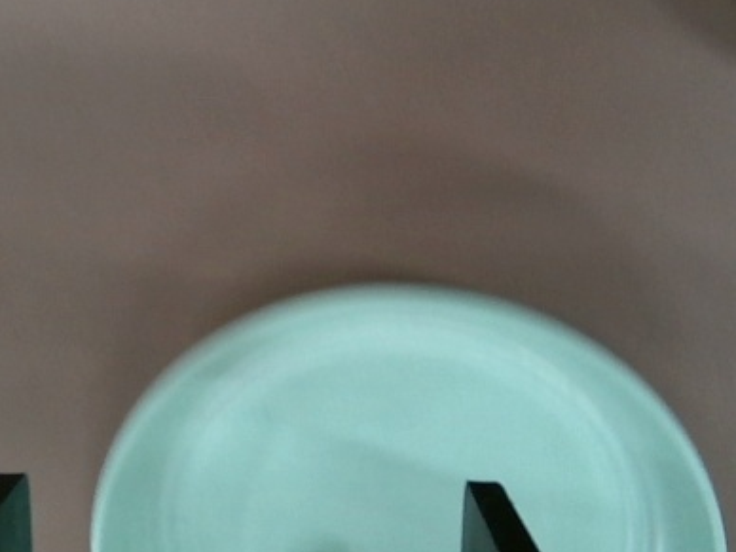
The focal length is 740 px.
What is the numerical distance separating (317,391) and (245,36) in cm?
10.8

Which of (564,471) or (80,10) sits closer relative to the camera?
(80,10)

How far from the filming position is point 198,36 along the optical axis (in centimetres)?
20.4

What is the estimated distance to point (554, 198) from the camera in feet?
0.714

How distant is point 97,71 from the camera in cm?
20.7

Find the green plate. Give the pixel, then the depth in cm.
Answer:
(590, 422), 23.1 cm

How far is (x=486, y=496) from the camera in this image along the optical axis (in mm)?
147

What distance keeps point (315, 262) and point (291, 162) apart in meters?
0.032

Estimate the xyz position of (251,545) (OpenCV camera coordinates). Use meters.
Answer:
(-0.040, 0.090, 0.249)

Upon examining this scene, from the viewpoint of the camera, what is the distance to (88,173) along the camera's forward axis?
0.217 meters

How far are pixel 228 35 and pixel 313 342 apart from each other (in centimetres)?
9.3

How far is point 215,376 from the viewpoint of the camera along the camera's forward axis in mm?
222

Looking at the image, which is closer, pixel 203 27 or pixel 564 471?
pixel 203 27

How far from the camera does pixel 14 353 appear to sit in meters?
0.236

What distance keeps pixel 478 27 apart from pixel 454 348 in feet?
0.304

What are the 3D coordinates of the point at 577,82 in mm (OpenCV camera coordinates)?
(58, -54, 208)

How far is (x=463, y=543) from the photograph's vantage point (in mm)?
154
